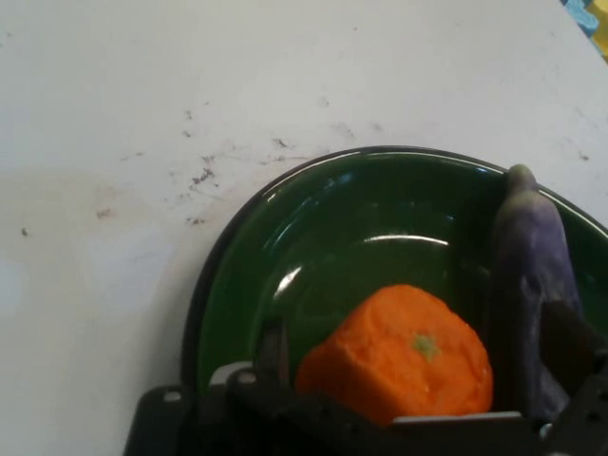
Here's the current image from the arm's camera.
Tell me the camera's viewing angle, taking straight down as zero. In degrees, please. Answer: Approx. 41°
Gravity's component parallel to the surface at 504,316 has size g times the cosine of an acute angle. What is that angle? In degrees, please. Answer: Approx. 12°
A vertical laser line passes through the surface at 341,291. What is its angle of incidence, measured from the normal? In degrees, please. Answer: Approx. 5°
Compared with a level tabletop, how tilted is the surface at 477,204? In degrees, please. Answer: Approx. 55°
